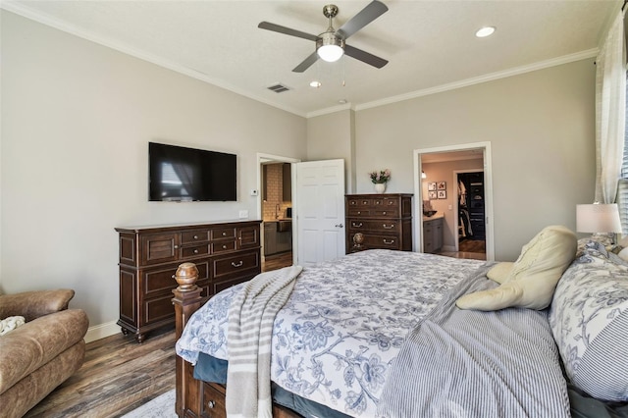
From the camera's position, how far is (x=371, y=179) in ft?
16.3

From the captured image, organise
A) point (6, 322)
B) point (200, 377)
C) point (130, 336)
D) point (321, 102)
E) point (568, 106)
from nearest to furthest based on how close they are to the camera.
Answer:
point (200, 377) < point (6, 322) < point (130, 336) < point (568, 106) < point (321, 102)

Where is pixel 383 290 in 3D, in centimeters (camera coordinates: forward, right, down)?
(170, 40, 47)

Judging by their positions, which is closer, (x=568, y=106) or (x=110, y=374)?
(x=110, y=374)

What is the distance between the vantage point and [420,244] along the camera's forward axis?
4582 mm

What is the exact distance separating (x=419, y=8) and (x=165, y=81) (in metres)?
2.84

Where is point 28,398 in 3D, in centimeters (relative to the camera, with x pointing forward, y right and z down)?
(173, -167, 111)

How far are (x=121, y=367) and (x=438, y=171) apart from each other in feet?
26.4

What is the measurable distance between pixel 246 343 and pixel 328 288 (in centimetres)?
61

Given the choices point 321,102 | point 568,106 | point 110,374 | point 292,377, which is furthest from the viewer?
point 321,102

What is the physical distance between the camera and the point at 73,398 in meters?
2.00

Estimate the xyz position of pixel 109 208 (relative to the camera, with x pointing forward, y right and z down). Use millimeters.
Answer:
(3012, -2093, -5)

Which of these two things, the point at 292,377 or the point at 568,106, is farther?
the point at 568,106

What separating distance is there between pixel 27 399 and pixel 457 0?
13.5ft

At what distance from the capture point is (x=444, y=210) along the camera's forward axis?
26.1 ft

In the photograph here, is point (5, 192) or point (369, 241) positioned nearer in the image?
point (5, 192)

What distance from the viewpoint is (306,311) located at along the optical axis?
135 centimetres

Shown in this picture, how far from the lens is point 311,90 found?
4422 millimetres

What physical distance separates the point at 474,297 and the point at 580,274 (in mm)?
405

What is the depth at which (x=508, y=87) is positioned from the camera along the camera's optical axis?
3875 mm

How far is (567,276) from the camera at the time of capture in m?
1.26

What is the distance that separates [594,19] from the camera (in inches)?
108

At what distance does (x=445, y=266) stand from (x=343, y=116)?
3526mm
